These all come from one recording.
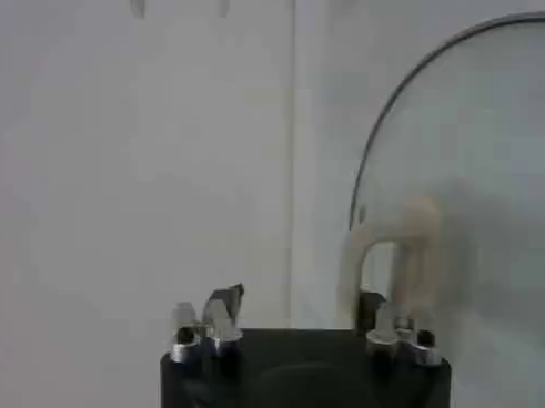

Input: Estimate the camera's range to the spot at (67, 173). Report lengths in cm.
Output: 52.6
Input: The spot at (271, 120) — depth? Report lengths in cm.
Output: 57.2
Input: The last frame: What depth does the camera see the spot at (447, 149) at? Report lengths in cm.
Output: 21.7
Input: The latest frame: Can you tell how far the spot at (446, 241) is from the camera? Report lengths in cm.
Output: 22.3
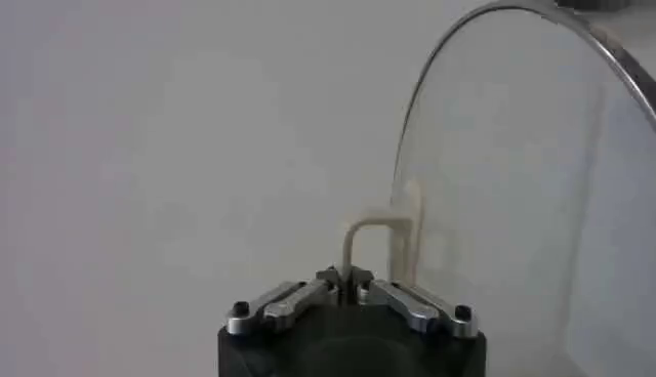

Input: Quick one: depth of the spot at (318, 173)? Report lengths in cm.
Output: 50.9
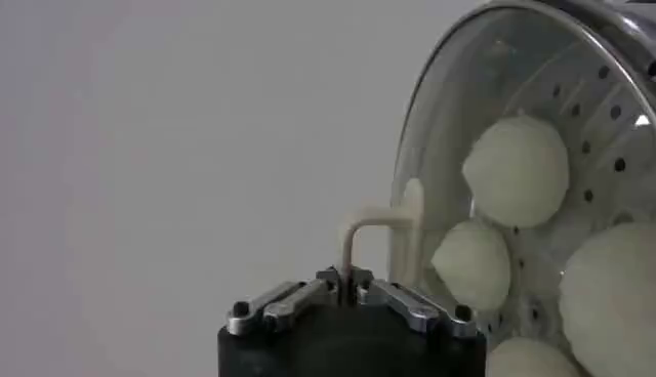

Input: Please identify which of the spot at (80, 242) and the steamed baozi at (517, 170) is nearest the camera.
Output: steamed baozi at (517, 170)
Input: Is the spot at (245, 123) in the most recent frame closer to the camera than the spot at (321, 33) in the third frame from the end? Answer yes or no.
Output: No
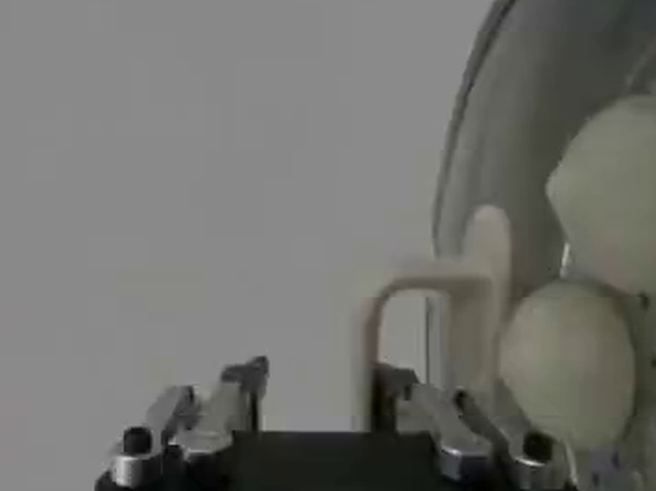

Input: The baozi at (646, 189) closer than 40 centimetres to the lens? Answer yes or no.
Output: Yes
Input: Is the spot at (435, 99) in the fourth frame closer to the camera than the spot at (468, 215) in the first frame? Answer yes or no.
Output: No
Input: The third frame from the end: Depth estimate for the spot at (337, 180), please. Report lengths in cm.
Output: 51.0
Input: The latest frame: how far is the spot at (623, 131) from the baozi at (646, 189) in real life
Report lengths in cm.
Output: 2.1
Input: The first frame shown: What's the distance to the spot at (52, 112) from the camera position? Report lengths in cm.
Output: 51.1
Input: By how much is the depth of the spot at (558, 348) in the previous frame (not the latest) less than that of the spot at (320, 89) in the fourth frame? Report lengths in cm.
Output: 28.4
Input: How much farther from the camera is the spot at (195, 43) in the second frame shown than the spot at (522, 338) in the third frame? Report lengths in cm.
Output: 26.2
